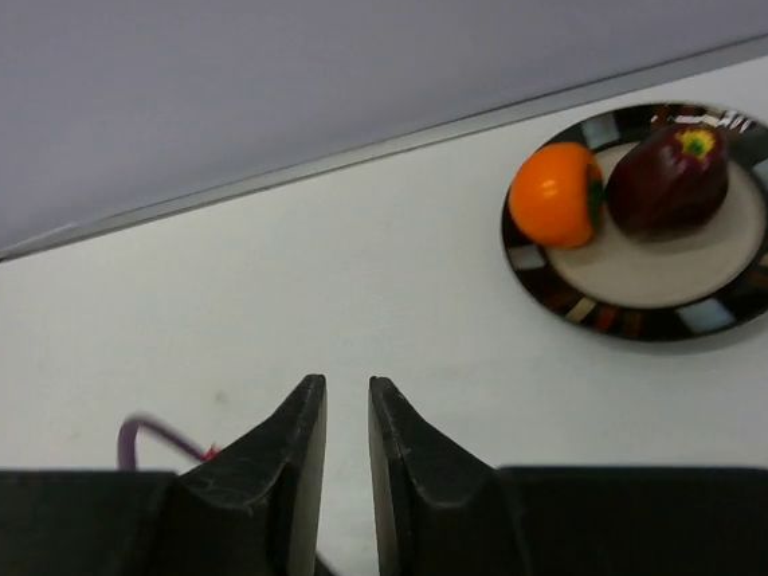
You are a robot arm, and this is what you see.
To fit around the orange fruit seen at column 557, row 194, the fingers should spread 68 millimetres.
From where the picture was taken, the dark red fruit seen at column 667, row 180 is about 355 millimetres away.
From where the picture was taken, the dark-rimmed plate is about 422 millimetres away.
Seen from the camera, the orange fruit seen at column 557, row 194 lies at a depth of 388 millimetres.
